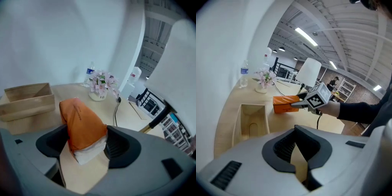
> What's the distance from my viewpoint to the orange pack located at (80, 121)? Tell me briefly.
About 8.5 centimeters.
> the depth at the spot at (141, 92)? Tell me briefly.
About 390.6 centimeters from the camera.
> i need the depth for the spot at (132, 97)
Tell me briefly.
I'd estimate 403.3 centimeters.
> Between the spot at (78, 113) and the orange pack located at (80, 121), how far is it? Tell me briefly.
Roughly 1.7 centimeters in a straight line.
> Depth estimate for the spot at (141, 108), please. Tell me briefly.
I'd say 273.1 centimeters.
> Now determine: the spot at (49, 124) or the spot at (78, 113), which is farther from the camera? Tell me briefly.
It's the spot at (49, 124).
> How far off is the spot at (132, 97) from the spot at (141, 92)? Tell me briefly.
Straight line: 82.1 centimeters.
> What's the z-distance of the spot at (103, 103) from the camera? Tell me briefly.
That's 37.7 centimeters.
